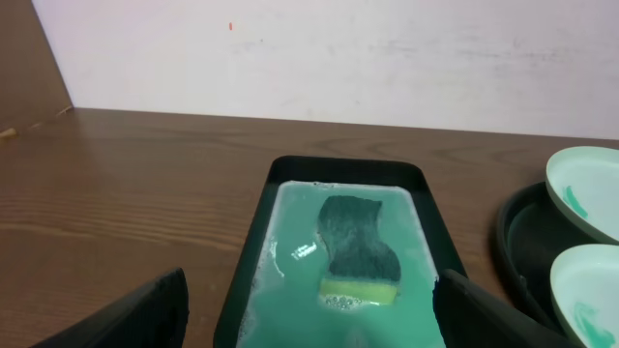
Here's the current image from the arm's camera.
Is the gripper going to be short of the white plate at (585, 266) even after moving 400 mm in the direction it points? No
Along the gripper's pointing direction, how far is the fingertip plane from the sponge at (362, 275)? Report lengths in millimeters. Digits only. 149
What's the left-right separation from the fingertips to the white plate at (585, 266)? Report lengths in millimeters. right by 260
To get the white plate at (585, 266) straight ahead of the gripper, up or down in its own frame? down
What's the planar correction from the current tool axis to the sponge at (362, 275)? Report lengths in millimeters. right by 47, down by 140
